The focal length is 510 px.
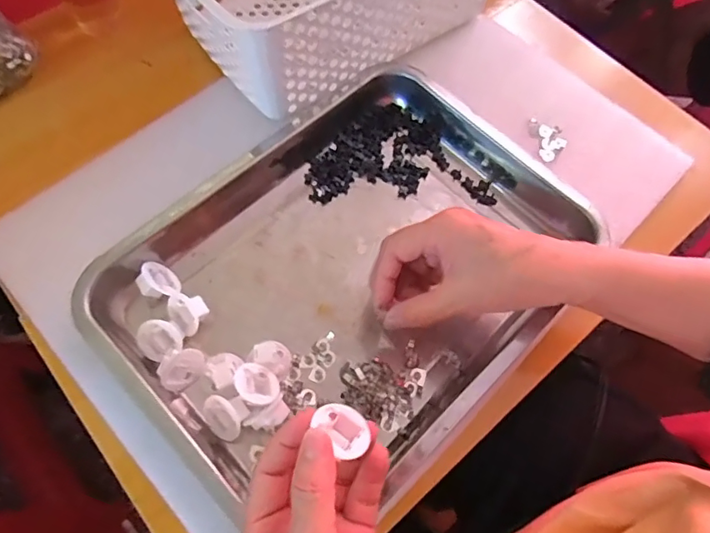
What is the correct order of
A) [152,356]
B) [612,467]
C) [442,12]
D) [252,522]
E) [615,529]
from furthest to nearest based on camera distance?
[442,12]
[612,467]
[152,356]
[615,529]
[252,522]

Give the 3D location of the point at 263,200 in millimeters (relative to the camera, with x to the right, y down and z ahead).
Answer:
(-82, -60, 462)

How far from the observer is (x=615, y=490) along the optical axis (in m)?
0.372

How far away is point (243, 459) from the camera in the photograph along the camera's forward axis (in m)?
0.371

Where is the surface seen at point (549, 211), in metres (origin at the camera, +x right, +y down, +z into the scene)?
(0.171, -0.048, 0.448)

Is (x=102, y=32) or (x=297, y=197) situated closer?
(x=297, y=197)

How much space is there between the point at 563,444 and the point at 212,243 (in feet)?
1.161

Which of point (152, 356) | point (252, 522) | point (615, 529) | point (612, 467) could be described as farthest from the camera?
point (612, 467)

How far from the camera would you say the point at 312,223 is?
458 mm

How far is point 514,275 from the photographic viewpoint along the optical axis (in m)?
0.328

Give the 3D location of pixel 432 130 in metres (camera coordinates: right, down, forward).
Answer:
(0.074, -0.132, 0.494)

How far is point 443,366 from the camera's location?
0.409m

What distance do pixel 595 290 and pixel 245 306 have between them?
10.38 inches

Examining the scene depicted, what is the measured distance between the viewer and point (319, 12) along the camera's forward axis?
1.361 feet

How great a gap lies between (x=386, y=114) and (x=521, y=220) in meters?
0.164

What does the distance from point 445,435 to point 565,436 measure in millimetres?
163

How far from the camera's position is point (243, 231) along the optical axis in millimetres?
445

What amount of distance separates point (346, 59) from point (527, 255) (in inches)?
10.59

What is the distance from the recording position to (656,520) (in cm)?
31.8

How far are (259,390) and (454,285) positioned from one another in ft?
0.545

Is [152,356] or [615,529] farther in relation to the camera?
[152,356]

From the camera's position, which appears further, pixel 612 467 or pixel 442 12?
pixel 442 12

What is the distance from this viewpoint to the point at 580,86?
53.9 cm
